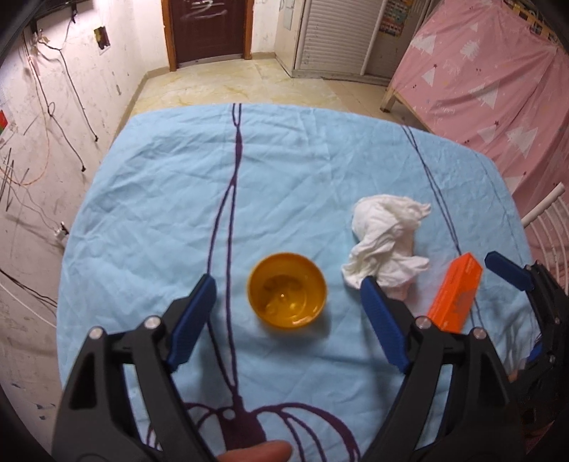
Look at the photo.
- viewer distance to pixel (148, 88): 150 centimeters
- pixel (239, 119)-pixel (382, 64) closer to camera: pixel (239, 119)
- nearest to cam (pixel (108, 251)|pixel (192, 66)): pixel (108, 251)
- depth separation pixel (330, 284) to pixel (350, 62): 152 centimeters
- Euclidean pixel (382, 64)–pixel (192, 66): 204 centimeters
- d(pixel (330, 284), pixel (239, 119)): 17 centimeters
